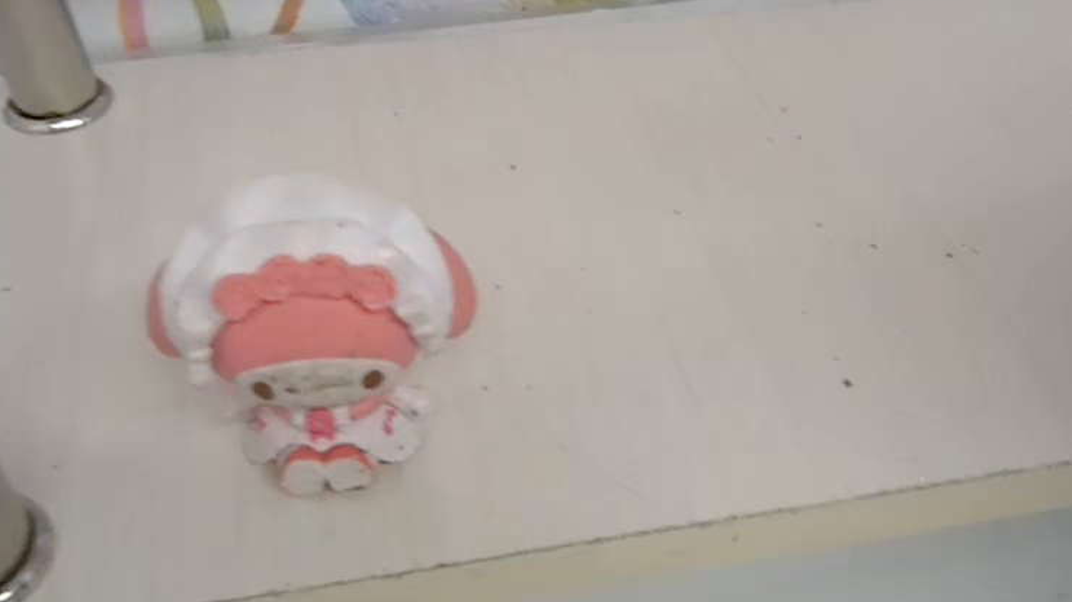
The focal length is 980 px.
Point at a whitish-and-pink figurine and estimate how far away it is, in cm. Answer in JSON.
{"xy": [313, 287], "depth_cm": 16.7}
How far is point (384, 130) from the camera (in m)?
0.290
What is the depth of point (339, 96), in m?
0.302
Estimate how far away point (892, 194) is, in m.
0.271
